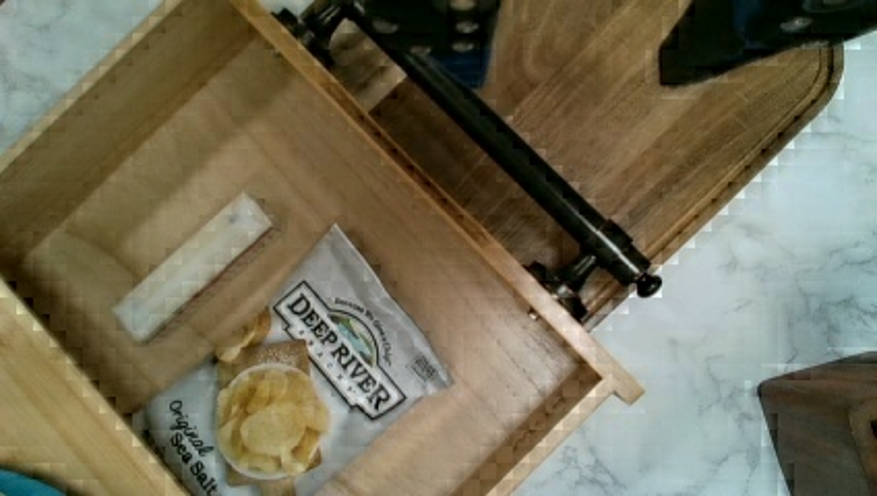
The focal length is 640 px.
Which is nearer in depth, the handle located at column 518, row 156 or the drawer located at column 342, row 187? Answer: handle
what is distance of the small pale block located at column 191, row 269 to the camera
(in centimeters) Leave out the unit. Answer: 41.6
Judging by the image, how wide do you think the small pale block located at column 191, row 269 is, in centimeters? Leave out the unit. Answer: 3.1
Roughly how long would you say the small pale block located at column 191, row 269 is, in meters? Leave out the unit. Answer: 0.117
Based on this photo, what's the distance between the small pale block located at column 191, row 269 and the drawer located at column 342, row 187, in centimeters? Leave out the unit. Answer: 11.3
